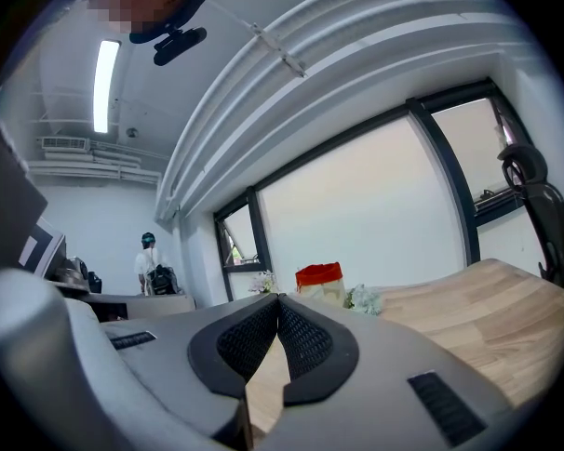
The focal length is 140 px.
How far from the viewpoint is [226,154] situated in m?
1.221

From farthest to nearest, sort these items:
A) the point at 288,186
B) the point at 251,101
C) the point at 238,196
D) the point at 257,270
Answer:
the point at 238,196 → the point at 257,270 → the point at 288,186 → the point at 251,101

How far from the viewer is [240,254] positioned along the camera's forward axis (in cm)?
187.9

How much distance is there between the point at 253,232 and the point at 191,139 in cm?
103.9

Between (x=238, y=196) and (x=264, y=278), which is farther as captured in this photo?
(x=238, y=196)

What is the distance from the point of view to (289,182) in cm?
130.5

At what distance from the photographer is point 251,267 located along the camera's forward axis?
5.074 ft

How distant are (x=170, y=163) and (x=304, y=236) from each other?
1.434 m

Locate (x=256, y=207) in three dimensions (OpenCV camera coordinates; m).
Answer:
(-0.278, -0.192, 1.493)

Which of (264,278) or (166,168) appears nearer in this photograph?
(264,278)

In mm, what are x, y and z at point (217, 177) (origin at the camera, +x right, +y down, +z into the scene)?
(-756, -564, 1496)

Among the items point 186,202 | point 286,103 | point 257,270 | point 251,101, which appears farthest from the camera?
point 186,202

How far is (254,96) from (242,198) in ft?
3.653

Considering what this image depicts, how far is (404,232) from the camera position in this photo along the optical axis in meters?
0.752

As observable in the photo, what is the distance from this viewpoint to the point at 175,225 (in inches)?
80.55

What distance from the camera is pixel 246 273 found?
165.9 cm

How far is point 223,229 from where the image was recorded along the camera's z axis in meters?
2.021

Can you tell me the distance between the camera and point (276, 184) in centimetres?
140.5

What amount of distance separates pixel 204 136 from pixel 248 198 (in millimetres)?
767

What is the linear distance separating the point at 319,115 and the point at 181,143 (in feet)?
3.438

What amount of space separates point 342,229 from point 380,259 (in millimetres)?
354

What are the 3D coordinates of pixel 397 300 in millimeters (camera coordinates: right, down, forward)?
(442, 291, 408)
